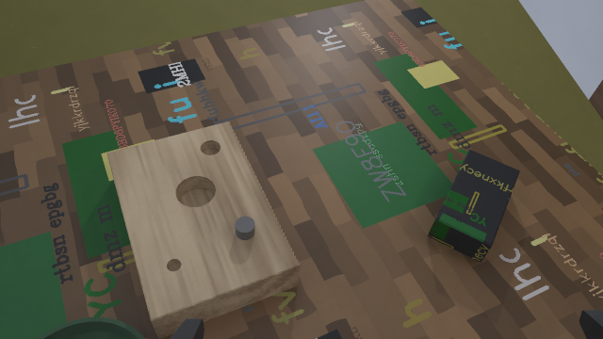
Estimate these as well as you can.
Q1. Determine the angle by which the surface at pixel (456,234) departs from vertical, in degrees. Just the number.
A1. 1

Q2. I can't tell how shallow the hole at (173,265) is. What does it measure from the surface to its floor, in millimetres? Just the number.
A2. 4

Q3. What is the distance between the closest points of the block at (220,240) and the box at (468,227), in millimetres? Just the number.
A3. 75

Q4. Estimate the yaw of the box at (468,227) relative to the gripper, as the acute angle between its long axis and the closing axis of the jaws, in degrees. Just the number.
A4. 60

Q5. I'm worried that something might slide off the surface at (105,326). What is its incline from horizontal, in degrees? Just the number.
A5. 78

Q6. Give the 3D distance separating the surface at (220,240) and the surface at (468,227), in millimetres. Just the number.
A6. 122

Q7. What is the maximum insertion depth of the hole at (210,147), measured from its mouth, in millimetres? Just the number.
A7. 7

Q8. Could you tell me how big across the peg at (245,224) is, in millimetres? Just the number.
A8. 9

